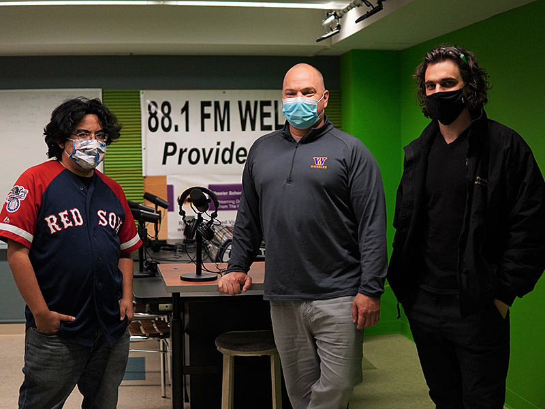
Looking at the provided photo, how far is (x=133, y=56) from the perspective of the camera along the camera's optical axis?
219 inches

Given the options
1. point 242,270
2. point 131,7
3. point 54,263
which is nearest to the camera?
point 54,263

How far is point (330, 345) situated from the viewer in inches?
95.2

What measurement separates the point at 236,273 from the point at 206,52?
335cm

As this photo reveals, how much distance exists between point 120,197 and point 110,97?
10.9ft

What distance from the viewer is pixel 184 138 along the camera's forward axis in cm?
568

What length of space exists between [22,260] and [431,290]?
143 cm

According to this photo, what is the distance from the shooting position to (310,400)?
8.38 ft

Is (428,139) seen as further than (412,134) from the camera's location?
No

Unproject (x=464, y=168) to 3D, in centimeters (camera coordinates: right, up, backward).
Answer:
(67, 13, -214)

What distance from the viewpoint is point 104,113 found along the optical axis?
7.87 ft

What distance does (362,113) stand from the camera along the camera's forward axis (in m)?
5.40

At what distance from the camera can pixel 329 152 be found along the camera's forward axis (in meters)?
2.44

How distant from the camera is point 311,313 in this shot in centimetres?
241

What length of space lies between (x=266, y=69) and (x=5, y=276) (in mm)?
3014

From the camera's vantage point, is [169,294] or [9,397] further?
[9,397]

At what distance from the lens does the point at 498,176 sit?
81.3 inches

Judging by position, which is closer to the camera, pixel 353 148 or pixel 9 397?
pixel 353 148

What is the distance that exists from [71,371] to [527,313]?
2.63m

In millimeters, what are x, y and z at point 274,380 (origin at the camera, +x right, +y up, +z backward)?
(11, -841, -2951)

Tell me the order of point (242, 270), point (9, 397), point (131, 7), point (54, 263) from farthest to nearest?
point (131, 7) → point (9, 397) → point (242, 270) → point (54, 263)

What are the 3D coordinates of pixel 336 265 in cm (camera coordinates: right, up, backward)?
(25, -24, -240)

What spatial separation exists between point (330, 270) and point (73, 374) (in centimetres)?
103
